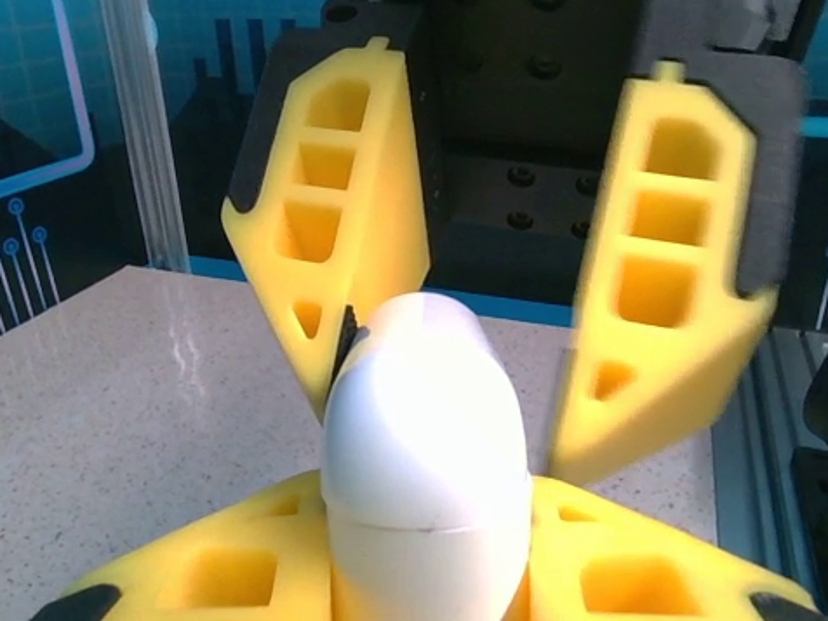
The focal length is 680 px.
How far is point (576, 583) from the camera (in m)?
0.063
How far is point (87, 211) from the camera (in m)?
0.804
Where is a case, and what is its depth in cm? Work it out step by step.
Location: (423, 427)
Edges: (322, 489), (529, 489)
Size in pixels = 529 - 322 = 207 px
Actual size ~ 2.0 cm
Distance from the camera = focal length * actual size / size in pixels = 680 * 2.0 / 207 = 6.6 cm
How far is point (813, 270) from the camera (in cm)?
65.8
